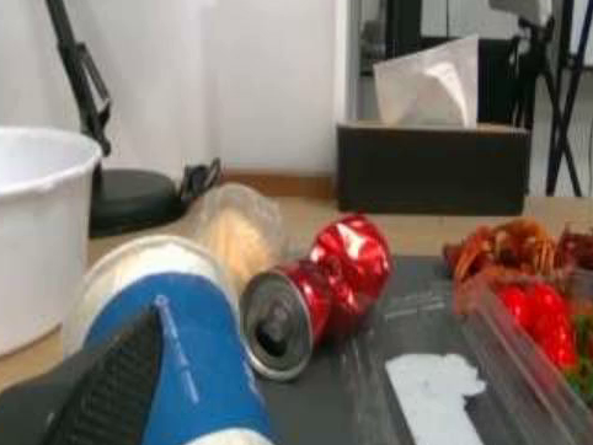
Question: Estimate depth: the blue paper cup at x=192, y=418. Answer in cm.
Answer: 23.1

Question: Estimate depth: the crushed red can at x=321, y=294. Answer in cm.
Answer: 37.6

Question: Estimate depth: the bun at x=235, y=226. Answer in cm.
Answer: 47.5

Question: Estimate depth: the spot at x=445, y=107. Answer in cm.
Answer: 70.4

